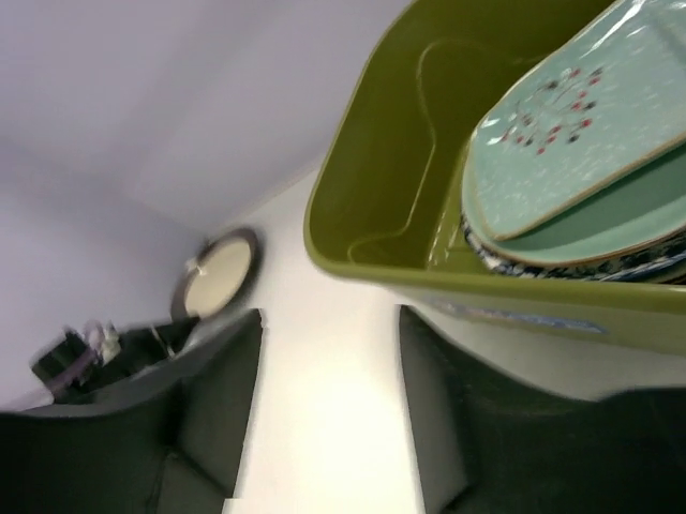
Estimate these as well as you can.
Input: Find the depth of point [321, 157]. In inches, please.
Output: I'd estimate 30.5 in.
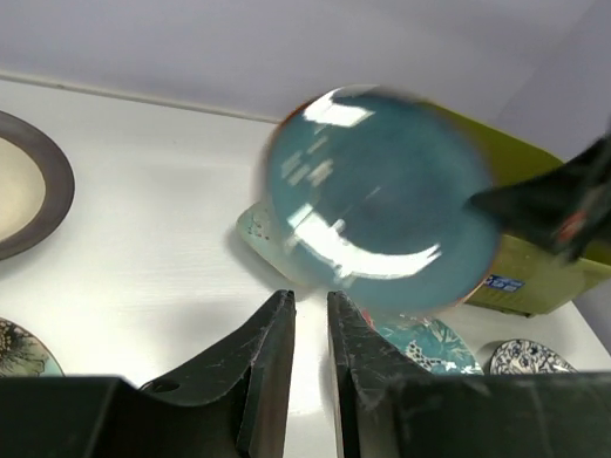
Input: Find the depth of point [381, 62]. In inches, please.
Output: I'd estimate 31.4 in.
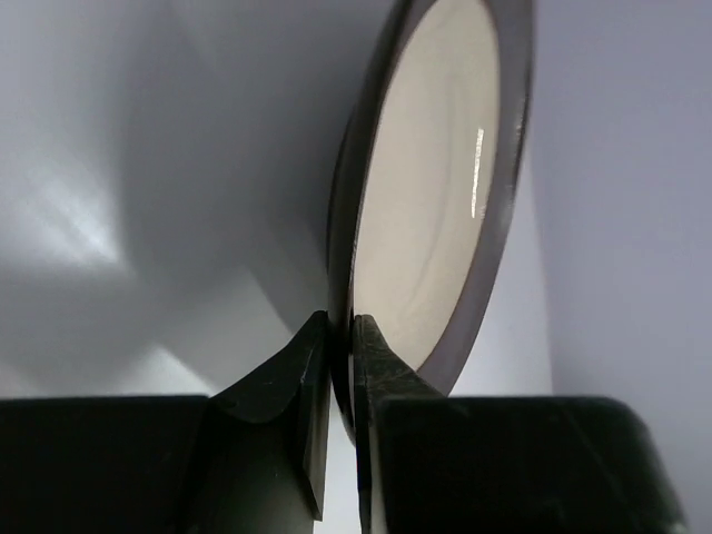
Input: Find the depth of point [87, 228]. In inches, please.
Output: I'd estimate 4.5 in.
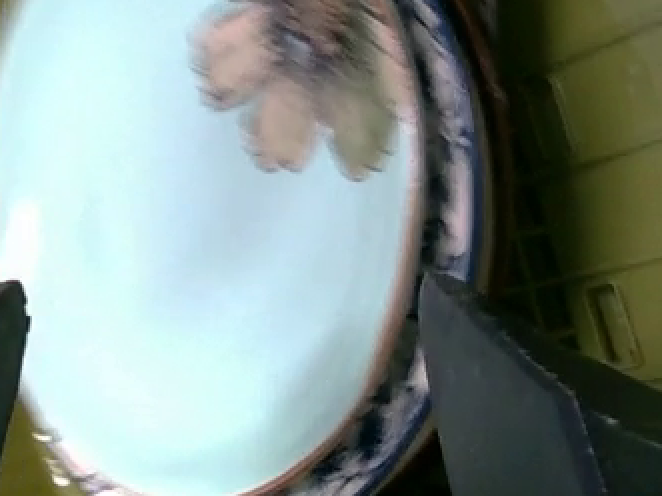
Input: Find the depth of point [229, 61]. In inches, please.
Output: I'd estimate 9.1 in.
